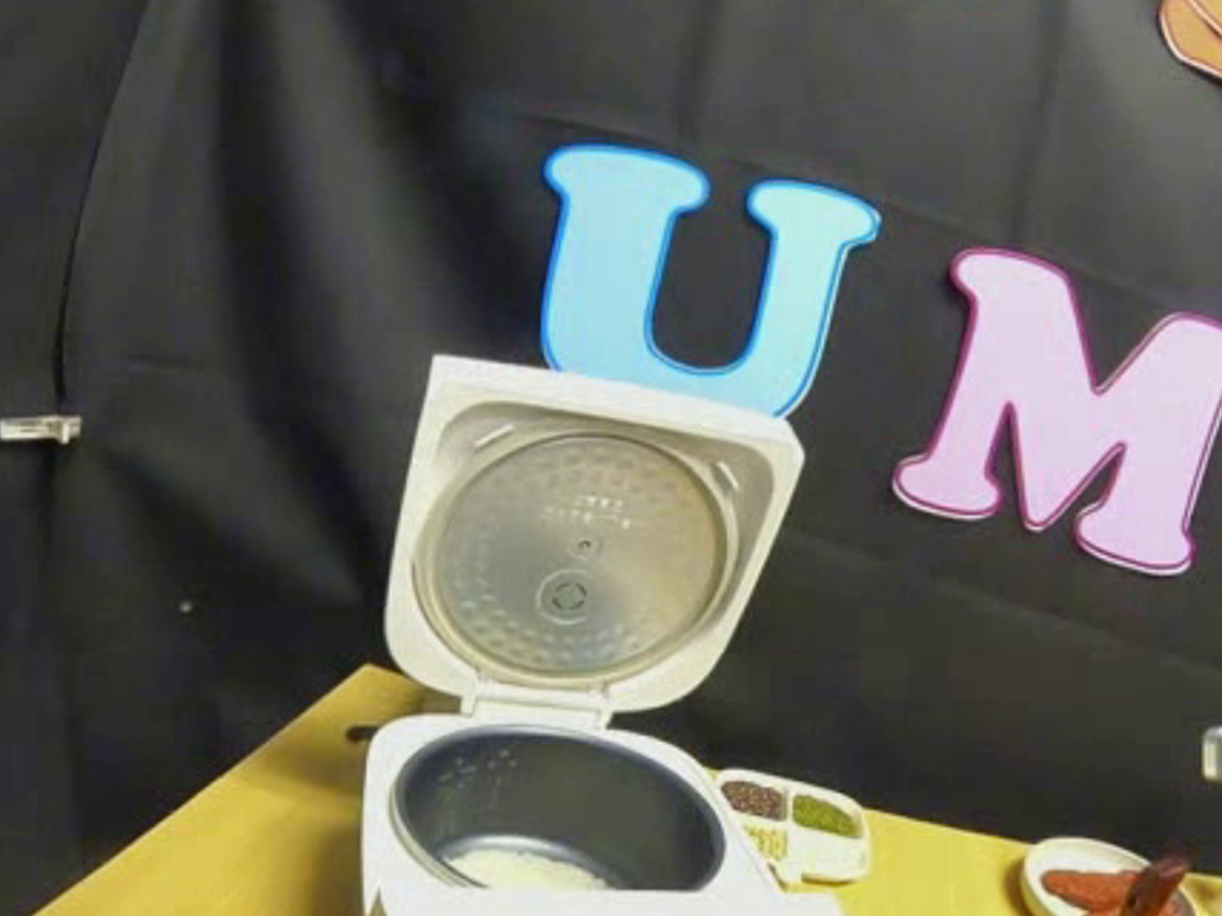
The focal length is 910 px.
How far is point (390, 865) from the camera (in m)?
0.449
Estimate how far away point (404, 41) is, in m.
0.824
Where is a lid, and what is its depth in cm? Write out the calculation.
Location: (590, 519)
Edge pixels: (402, 514), (750, 587)
Span in the image = sqrt((750 - 402)**2 + (587 - 514)**2) = 356 px
Physical span ~ 23.7 cm
Distance = focal length * physical span / span in the image = 910 * 23.7 / 356 = 60.6 cm
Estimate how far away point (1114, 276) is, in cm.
73.6
